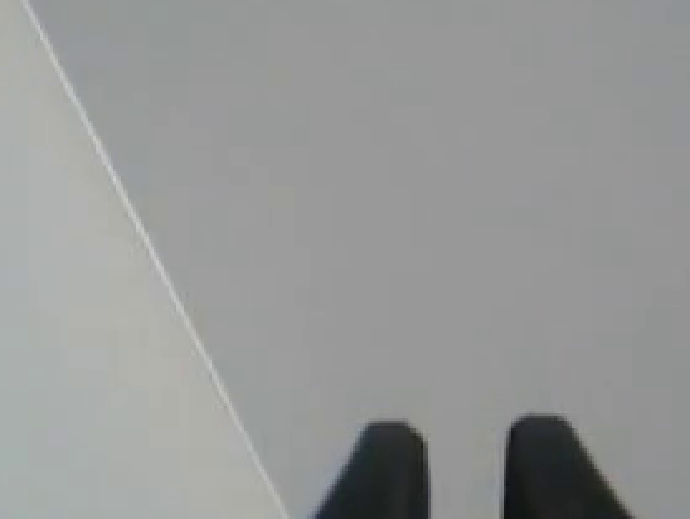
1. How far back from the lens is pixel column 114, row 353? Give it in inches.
29.6 in
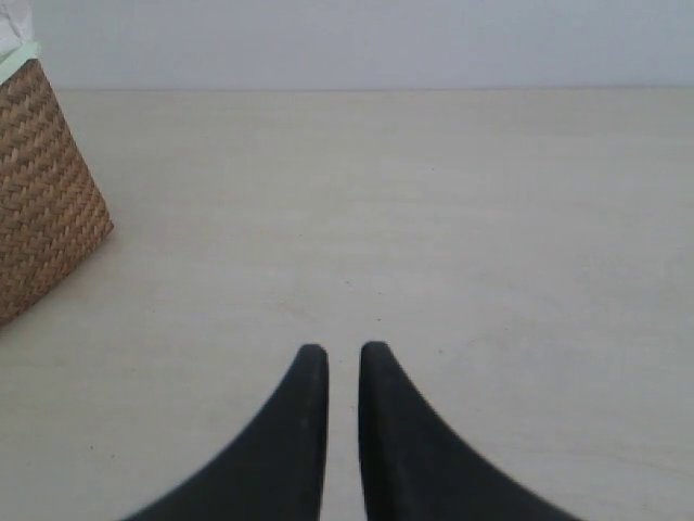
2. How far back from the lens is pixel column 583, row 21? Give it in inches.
22.3 in
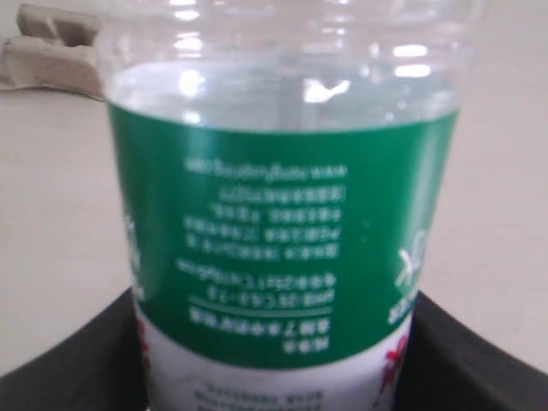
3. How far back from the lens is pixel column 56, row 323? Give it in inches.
12.3 in
